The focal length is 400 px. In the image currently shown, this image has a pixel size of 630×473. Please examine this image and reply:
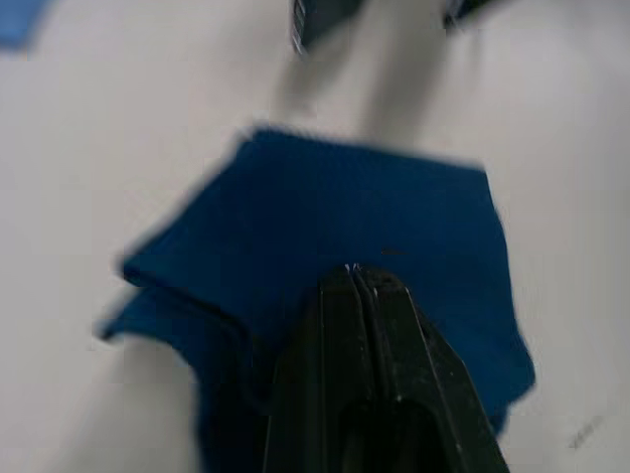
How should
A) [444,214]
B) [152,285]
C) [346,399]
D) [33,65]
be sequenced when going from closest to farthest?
1. [346,399]
2. [152,285]
3. [444,214]
4. [33,65]

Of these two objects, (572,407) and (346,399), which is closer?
(346,399)

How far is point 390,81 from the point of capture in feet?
0.589

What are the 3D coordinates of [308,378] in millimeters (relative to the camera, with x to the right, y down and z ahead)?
(-1, 22, 60)

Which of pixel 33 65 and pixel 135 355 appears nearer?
pixel 135 355

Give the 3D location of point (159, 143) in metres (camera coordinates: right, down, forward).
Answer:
(-0.059, -0.035, 0.149)

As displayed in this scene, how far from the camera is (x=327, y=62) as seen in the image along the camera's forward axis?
18.3cm

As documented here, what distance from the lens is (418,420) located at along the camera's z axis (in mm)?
56

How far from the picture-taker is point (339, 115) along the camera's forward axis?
16.5 centimetres

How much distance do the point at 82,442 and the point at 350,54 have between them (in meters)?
0.180

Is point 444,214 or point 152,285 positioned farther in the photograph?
point 444,214

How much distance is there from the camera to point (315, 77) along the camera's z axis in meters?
0.177

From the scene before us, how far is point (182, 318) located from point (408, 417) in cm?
5.8

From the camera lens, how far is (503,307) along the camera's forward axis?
10.9cm

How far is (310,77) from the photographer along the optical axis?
177 millimetres

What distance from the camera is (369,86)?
6.96 inches

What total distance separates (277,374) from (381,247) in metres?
0.055

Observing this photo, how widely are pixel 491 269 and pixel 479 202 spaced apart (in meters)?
0.026

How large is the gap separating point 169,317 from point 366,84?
0.438ft

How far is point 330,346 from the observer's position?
0.063m

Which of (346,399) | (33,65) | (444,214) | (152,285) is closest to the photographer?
(346,399)

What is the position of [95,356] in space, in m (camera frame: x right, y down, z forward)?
(-0.057, 0.031, 0.103)

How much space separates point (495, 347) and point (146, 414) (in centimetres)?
8.9
